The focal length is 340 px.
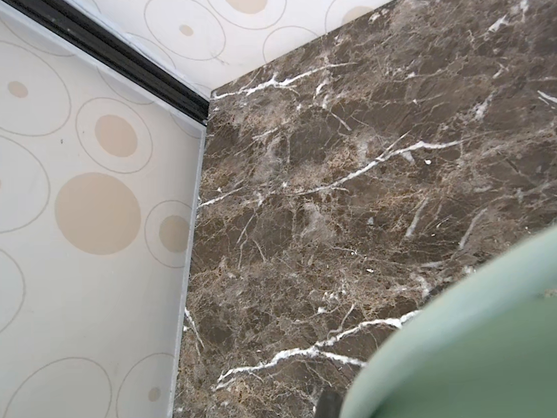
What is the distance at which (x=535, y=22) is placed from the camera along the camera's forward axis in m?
0.288

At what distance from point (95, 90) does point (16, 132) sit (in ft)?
0.386

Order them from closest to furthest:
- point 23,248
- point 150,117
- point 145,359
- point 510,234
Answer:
point 510,234 → point 23,248 → point 145,359 → point 150,117

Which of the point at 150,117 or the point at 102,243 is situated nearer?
the point at 102,243

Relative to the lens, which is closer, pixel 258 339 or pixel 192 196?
pixel 258 339

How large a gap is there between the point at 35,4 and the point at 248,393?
0.499 metres

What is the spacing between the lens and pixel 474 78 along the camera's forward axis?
12.33 inches

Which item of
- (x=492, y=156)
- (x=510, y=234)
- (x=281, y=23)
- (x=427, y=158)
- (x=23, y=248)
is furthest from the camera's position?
(x=281, y=23)

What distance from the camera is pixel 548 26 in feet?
0.917

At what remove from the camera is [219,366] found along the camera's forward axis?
43.2 centimetres

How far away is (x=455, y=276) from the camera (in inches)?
10.87

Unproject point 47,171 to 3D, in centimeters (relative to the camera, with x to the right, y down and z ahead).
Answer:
(-27.2, -4.1, 48.0)

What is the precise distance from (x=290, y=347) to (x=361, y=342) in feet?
0.287

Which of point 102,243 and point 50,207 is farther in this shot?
point 102,243

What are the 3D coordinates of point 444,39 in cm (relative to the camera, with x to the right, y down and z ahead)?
(18.5, -17.7, 34.9)

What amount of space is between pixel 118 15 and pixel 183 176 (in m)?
0.226

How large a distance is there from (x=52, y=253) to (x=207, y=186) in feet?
0.649

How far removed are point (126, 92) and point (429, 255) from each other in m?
0.506

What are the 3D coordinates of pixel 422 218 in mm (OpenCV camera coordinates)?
(143, 9, 311)

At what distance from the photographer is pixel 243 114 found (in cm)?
54.4

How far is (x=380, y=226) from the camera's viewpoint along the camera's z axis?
13.36 inches

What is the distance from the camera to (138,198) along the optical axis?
1.835 ft

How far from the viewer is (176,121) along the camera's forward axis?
63.7 centimetres
